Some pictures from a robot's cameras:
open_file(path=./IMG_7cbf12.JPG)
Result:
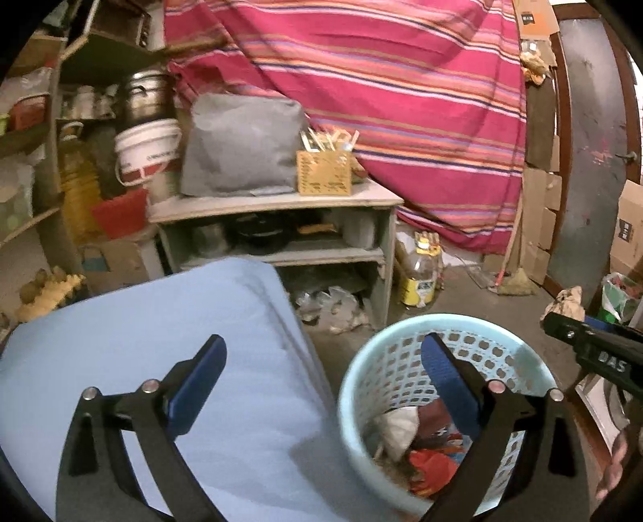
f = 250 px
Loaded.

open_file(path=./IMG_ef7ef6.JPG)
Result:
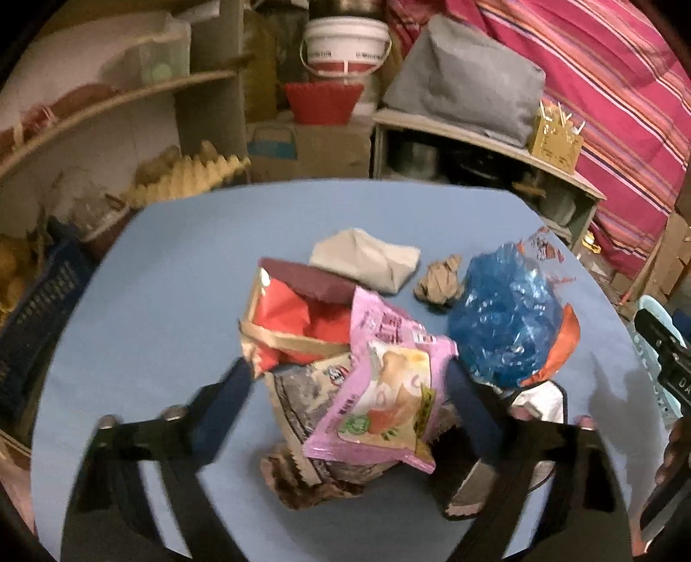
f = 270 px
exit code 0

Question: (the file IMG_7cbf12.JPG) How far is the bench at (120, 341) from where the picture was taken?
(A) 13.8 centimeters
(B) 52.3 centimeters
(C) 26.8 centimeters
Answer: C

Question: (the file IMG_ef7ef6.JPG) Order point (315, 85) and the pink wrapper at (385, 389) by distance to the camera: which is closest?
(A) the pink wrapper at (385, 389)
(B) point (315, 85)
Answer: A

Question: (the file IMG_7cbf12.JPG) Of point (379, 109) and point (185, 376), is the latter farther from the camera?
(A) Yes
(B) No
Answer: B

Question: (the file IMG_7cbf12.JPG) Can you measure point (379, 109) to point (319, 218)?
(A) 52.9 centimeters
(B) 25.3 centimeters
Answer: A

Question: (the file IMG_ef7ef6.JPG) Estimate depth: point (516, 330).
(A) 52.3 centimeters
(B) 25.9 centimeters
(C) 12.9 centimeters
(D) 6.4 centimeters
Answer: C

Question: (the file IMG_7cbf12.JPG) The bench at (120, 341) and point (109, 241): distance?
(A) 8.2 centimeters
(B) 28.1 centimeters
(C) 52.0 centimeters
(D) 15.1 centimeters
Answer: C

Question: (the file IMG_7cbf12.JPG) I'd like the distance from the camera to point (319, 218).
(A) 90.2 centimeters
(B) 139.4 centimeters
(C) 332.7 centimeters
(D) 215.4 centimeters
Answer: A

